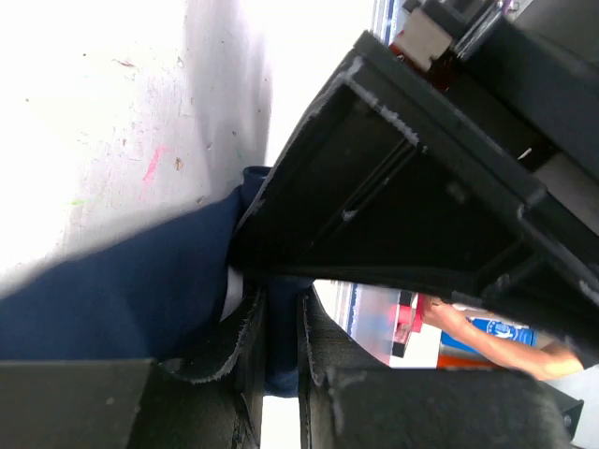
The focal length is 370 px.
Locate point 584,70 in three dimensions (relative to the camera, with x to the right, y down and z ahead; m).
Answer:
(0.055, -0.031, 0.071)

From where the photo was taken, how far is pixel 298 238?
0.11 m

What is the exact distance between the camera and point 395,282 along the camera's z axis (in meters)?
0.10

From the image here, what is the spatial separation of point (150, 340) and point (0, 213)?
0.157 ft

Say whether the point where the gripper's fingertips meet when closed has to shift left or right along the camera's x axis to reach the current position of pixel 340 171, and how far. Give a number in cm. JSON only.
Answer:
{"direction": "right", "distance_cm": 1.7}

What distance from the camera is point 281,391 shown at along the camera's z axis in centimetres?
14.0

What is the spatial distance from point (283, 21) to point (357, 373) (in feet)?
0.51

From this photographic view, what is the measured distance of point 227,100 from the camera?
12.5 centimetres

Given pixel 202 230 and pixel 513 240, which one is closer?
pixel 513 240

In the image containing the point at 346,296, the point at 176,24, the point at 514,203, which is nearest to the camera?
the point at 514,203

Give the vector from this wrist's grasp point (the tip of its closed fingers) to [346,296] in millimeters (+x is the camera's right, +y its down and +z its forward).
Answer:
(45, 36, 175)

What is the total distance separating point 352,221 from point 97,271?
0.06 meters

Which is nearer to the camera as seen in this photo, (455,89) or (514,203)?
(514,203)

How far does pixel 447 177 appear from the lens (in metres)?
0.08

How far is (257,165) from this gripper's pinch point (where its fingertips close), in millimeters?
51

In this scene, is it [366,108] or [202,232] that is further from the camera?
[202,232]

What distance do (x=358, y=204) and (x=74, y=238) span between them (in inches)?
2.66

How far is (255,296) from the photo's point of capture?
0.12 m

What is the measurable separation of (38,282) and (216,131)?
0.229 ft

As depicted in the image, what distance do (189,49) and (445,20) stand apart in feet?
0.23

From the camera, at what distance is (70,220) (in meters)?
0.08

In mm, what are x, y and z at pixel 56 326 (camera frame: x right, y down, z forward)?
(-51, 20, 74)

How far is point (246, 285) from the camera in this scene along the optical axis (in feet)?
0.45

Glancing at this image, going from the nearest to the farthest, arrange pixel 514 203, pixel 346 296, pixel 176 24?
pixel 514 203
pixel 176 24
pixel 346 296

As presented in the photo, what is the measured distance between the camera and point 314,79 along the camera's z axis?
0.646 ft

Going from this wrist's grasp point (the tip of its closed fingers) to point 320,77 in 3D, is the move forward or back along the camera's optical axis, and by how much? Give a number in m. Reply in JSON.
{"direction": "forward", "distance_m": 0.058}

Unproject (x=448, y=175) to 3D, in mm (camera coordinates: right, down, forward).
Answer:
(33, -12, 84)
